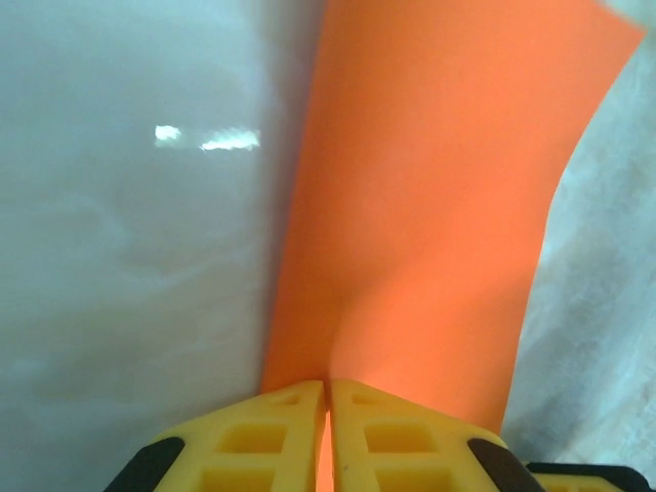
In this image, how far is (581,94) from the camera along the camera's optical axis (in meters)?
0.112

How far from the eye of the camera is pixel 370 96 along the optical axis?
7.5 cm

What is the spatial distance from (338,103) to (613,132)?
0.351ft

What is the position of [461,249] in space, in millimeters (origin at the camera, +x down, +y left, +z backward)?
(0, -36, -104)

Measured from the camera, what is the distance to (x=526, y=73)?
97mm

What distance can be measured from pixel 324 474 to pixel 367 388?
3.2 centimetres

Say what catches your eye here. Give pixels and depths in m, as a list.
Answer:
- paper (432, 206): 0.093 m

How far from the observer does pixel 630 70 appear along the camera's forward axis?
0.122 metres

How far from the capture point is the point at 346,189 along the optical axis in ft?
0.260

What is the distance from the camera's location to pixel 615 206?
0.144 meters

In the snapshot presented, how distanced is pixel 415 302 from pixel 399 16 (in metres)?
0.063

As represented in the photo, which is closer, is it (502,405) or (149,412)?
(149,412)

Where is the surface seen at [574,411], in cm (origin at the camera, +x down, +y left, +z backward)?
(7.5, -11.7, -18.5)

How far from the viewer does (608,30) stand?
0.110 metres

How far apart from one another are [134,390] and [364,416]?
0.040 m

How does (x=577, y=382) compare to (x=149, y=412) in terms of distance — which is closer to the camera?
(x=149, y=412)

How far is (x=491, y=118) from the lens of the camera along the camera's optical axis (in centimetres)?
9.5

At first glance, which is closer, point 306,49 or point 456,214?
point 306,49
